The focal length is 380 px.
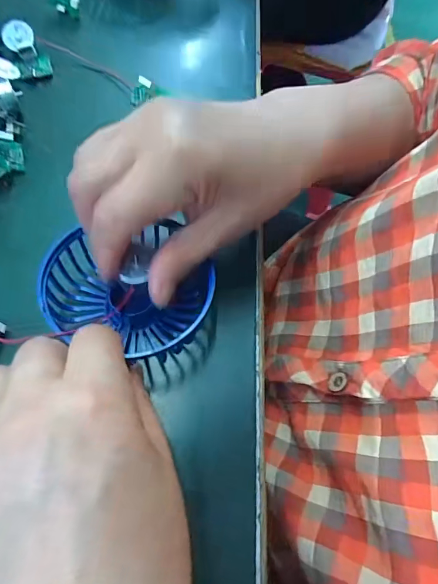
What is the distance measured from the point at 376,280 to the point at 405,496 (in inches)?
4.48

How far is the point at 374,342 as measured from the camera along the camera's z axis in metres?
0.226

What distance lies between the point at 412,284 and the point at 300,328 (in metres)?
0.093

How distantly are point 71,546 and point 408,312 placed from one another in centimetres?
18.5

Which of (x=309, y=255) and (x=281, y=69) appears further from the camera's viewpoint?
(x=281, y=69)

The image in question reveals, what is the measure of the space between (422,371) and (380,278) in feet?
0.199

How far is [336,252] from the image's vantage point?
25.7cm

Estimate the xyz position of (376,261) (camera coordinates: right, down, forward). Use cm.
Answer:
(9.3, -1.7, 22.8)

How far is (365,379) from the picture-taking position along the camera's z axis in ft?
0.714

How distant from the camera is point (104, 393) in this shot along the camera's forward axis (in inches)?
5.15

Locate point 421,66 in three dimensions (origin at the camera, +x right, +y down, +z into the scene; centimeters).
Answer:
(14.2, -15.8, 27.6)

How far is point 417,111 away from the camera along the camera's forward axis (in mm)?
276

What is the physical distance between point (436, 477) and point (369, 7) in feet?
2.893

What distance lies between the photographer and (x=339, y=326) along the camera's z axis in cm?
25.5

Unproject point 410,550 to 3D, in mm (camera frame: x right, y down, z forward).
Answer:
(87, 117, 170)

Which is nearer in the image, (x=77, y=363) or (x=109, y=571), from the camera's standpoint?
(x=109, y=571)

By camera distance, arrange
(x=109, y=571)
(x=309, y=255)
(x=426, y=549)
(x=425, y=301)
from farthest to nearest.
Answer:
1. (x=309, y=255)
2. (x=425, y=301)
3. (x=426, y=549)
4. (x=109, y=571)

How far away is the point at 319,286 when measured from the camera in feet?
0.889

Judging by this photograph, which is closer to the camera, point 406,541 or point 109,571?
point 109,571

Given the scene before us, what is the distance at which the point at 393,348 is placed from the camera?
0.696 ft

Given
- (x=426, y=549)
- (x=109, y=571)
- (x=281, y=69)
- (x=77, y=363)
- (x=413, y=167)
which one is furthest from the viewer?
(x=281, y=69)

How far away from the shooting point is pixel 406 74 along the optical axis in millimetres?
280

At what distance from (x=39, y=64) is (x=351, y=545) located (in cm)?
39.8
